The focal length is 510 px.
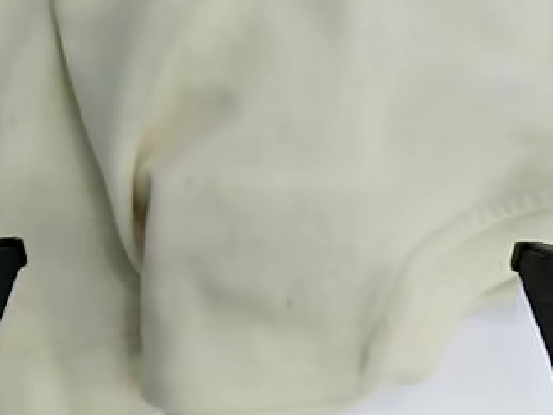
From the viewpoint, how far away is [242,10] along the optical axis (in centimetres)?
13.0

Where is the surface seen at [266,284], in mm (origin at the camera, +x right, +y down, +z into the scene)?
(-2, 17, 112)

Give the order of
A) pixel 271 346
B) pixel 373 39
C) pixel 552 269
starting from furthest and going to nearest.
1. pixel 373 39
2. pixel 271 346
3. pixel 552 269

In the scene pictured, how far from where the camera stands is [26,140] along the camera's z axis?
0.367 feet

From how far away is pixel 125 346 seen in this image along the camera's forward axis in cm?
11.0

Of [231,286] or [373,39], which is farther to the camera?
[373,39]

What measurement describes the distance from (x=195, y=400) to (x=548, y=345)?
0.221ft

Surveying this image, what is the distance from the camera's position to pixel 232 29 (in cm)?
12.8

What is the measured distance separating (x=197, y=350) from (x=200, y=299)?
1.0 centimetres

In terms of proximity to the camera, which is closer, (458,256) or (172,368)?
(172,368)

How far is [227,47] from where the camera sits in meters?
0.125

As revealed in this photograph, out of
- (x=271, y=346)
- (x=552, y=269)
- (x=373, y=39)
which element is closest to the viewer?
(x=552, y=269)

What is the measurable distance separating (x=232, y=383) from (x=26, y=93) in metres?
0.078

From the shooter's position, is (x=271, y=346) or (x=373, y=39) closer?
(x=271, y=346)

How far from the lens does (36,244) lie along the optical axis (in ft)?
0.359

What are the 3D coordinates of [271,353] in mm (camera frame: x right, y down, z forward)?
(-1, 32, 112)

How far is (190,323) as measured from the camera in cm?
10.6

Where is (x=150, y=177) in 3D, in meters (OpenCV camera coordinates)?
(-0.027, -0.006, 0.110)

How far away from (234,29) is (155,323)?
7.4cm

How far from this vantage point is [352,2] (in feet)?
0.462

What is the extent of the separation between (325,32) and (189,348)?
0.284 ft

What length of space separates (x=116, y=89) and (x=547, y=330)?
0.099m

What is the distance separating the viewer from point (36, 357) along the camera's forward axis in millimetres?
105
